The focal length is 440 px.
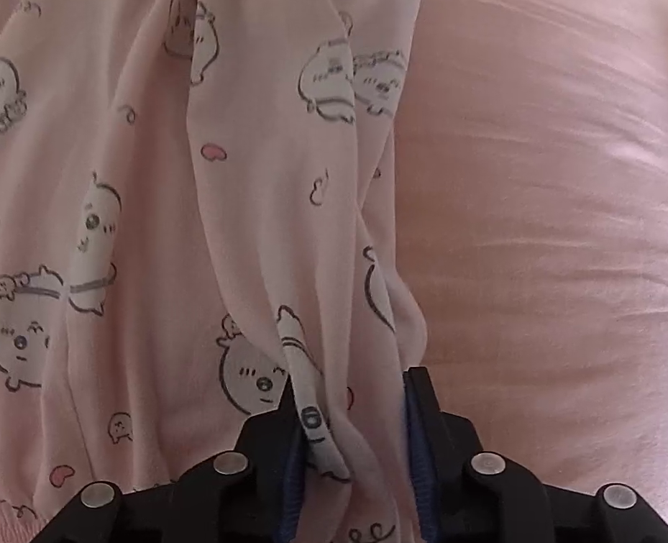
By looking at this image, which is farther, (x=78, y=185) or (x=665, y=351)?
(x=665, y=351)

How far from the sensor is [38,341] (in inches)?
4.52

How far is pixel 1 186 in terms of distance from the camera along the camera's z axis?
11.7 centimetres

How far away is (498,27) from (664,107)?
0.126m

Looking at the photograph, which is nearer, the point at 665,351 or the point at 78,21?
the point at 78,21

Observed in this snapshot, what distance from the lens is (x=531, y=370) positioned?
150 millimetres

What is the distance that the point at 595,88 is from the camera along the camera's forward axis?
0.187 meters

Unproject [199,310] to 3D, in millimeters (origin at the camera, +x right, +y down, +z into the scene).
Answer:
(-39, 11, 125)

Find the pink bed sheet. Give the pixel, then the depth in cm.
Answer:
(579, 131), 17.7 cm

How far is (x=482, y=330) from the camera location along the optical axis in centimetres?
14.8

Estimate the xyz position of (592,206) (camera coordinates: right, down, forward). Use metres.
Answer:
(0.112, -0.028, 0.170)

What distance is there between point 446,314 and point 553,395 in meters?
0.056

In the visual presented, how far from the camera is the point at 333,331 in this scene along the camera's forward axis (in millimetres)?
100

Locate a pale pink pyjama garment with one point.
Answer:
(3,131)

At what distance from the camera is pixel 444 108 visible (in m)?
0.162

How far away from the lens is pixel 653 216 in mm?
181

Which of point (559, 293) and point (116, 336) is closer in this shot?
point (116, 336)

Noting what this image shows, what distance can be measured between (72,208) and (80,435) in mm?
68

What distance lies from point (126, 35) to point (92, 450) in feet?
0.444
